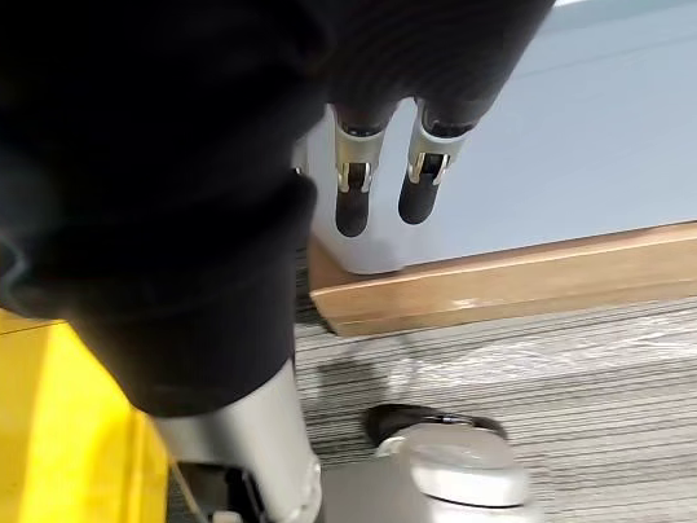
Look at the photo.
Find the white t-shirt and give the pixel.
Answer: Not visible.
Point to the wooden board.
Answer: (543, 285)
